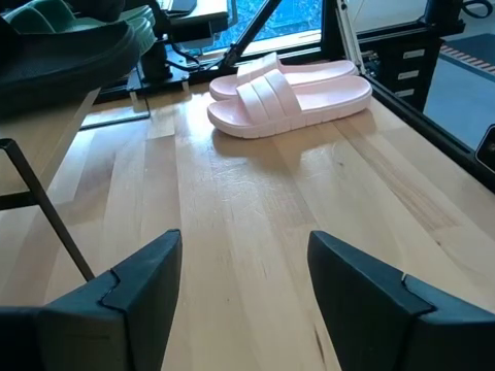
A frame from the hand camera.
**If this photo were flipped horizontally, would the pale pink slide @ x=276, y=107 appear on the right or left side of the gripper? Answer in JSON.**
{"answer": "left"}

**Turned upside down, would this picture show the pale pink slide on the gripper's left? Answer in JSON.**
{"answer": "yes"}

